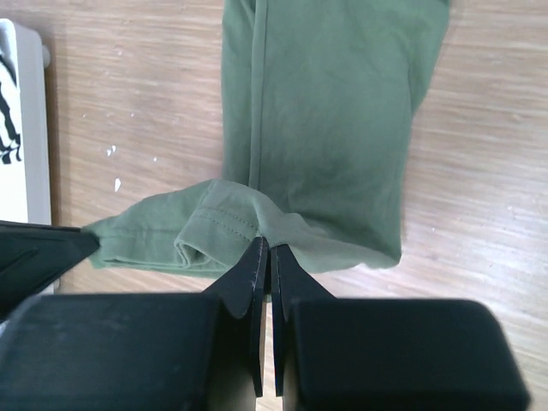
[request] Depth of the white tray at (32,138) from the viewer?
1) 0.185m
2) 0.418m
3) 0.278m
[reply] 2
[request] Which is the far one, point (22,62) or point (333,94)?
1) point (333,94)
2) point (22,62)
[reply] 2
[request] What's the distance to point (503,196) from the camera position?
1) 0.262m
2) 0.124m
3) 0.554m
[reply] 1
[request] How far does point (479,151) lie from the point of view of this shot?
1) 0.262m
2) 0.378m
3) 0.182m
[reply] 1
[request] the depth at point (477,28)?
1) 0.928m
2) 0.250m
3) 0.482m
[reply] 2
